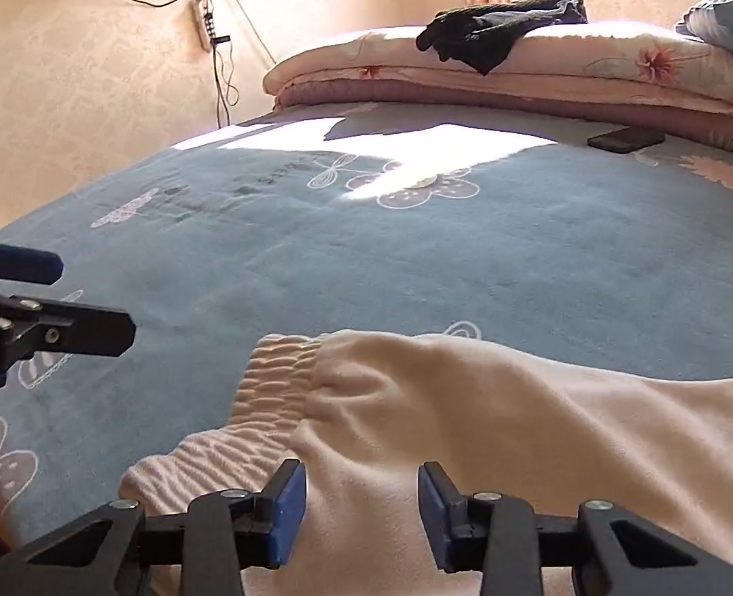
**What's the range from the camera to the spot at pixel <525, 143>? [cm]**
73.9 centimetres

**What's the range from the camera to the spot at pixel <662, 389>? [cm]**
23.0 centimetres

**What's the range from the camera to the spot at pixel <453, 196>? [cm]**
56.9 centimetres

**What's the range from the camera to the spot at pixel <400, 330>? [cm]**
35.8 centimetres

